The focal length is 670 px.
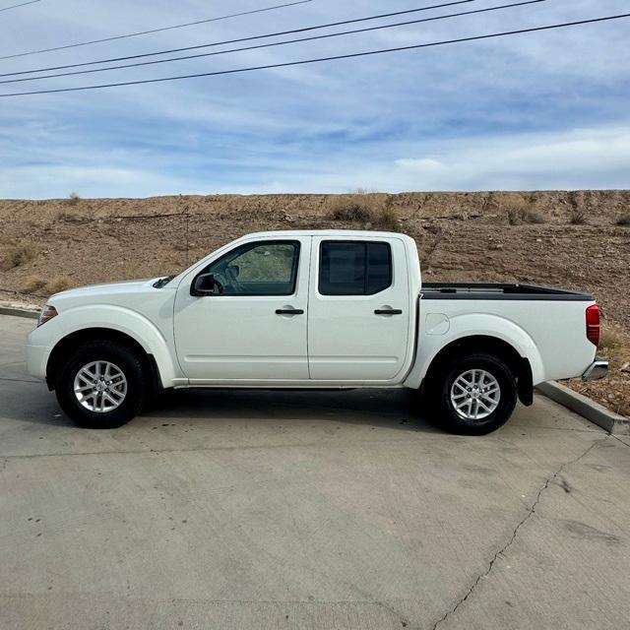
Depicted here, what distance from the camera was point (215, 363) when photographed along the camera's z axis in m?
6.29

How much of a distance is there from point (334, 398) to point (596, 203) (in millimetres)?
37118

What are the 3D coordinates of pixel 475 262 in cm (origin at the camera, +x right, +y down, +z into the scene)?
(455, -149, 1883)

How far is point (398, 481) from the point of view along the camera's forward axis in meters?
5.08

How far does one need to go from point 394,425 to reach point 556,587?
3.09m

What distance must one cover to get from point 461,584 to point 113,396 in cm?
390

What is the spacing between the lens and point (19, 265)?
26.4 meters

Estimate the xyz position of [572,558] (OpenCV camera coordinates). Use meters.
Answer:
(1.52, 1.44, 3.93)

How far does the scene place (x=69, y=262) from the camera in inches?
992

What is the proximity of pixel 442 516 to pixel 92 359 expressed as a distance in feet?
11.7

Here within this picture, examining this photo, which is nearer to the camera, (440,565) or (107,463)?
(440,565)

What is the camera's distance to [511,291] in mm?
7406

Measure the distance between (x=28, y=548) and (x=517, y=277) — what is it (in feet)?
50.4

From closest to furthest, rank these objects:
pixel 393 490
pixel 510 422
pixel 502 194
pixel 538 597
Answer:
pixel 538 597
pixel 393 490
pixel 510 422
pixel 502 194

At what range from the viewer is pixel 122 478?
16.6 feet

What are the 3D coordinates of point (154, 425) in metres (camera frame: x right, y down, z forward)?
(-1.57, 1.08, 6.49)

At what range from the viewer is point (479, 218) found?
85.0 feet

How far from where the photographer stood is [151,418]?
6.73 meters

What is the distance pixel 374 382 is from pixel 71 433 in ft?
9.47

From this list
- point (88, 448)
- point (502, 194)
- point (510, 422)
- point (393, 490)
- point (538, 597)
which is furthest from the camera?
point (502, 194)

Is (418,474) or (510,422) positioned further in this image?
(510,422)

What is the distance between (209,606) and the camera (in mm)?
3346
